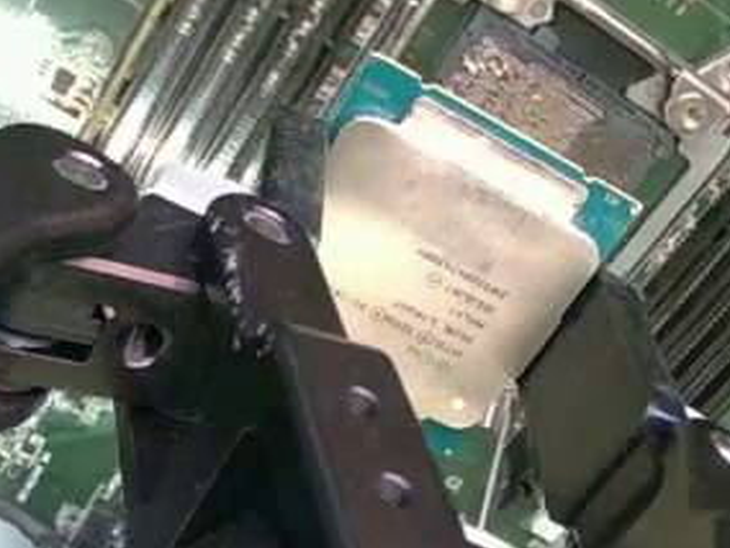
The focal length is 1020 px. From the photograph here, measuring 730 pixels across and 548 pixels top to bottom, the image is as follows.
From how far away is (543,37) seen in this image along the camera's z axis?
0.207 meters

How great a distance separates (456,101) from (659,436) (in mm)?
51

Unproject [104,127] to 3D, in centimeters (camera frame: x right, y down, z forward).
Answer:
(-5.5, -3.1, 21.5)

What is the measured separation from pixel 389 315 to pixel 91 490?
0.467 feet

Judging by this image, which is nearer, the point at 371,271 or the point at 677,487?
the point at 677,487

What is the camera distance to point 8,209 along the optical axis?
93mm

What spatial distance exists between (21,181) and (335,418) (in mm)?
40

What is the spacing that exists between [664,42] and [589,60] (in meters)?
0.016

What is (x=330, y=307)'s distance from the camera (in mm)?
103

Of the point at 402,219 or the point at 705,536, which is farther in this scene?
the point at 402,219

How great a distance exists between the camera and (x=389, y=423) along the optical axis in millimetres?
85

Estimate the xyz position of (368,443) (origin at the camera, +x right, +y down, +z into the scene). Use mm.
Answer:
(0, 14, 81)

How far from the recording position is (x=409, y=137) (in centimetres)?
13.7

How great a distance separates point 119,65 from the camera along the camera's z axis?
0.209 meters

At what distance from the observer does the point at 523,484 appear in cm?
24.4

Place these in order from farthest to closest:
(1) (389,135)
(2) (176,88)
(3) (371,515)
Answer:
(2) (176,88) > (1) (389,135) > (3) (371,515)

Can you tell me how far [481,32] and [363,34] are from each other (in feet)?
0.078

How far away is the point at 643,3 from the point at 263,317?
14.1 centimetres

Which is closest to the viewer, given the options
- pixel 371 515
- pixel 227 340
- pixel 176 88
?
pixel 371 515

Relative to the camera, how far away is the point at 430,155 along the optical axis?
0.138 meters

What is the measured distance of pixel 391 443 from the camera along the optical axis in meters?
0.083

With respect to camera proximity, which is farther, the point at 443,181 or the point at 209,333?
the point at 443,181

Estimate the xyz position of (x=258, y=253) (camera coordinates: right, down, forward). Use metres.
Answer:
(-0.011, -0.002, 0.106)
